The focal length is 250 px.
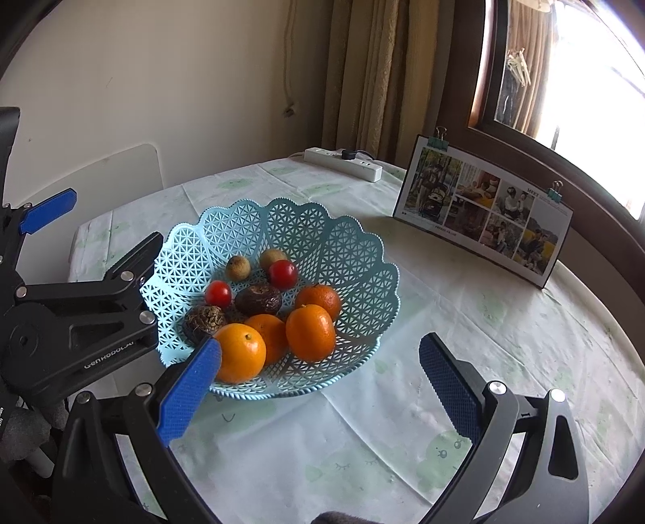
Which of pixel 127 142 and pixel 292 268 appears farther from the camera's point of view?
pixel 127 142

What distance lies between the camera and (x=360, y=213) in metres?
0.381

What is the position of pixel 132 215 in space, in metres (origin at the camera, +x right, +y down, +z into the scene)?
(-0.326, -0.088, 0.334)

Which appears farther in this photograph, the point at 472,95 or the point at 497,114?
the point at 497,114

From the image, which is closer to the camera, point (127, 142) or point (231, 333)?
point (231, 333)

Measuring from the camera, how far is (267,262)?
242mm

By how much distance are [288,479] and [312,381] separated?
7.5cm

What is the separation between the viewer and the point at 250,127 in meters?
0.708

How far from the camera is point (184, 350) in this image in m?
0.154

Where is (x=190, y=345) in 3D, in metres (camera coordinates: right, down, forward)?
(-0.099, 0.061, 0.166)

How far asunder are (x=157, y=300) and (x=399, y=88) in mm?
821

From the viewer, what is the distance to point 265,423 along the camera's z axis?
148 millimetres

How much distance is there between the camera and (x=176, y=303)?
19.1cm

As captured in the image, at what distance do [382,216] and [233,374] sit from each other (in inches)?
12.99

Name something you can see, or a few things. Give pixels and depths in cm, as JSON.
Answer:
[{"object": "power strip", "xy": [343, 164], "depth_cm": 50.9}, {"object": "blue lattice basket", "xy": [355, 258], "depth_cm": 24.3}, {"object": "photo card", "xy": [484, 210], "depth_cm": 31.0}]

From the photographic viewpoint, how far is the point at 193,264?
0.746ft

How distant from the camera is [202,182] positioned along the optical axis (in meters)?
0.436

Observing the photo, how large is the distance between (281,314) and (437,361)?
0.153 meters
